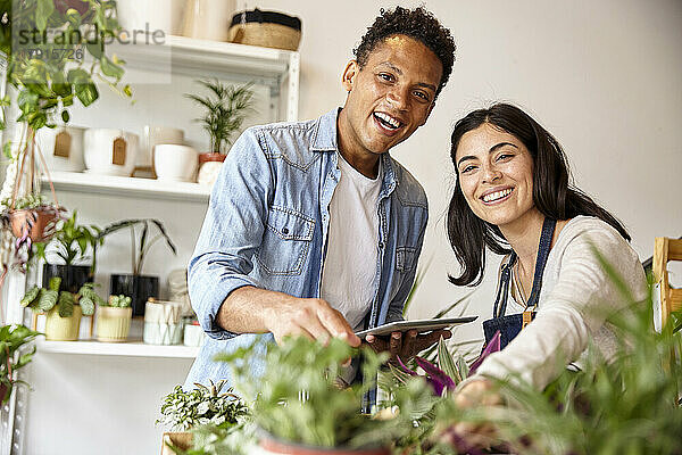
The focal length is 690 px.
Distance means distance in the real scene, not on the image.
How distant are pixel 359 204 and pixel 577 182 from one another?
1.56m

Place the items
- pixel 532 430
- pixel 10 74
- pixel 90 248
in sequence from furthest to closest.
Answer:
pixel 90 248 > pixel 10 74 > pixel 532 430

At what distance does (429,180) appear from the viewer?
2.67 m

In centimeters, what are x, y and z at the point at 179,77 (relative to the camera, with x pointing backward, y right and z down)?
(-239, -56, -51)

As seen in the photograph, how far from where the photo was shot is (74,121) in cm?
231

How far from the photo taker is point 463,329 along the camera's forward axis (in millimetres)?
2670

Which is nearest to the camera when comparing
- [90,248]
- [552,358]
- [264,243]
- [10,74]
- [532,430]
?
[532,430]

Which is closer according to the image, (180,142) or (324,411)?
(324,411)

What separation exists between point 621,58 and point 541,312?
2481 mm

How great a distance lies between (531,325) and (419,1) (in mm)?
2208

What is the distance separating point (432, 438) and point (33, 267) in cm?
191

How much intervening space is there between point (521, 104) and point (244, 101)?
1.14m

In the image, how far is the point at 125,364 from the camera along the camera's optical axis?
235 cm

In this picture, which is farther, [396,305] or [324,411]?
[396,305]

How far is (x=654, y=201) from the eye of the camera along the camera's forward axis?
2.96 m

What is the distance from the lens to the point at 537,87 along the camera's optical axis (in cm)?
284

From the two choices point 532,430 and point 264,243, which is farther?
point 264,243

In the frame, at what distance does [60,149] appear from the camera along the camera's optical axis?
2.05 metres

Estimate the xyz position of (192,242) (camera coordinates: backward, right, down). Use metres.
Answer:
(-2.39, -0.51, 0.05)

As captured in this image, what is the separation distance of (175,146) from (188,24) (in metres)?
0.39

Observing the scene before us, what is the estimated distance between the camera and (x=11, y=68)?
1922 millimetres

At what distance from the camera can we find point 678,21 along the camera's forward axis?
3033 mm

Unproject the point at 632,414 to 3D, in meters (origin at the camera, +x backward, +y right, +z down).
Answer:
(-0.52, 0.22, 0.14)
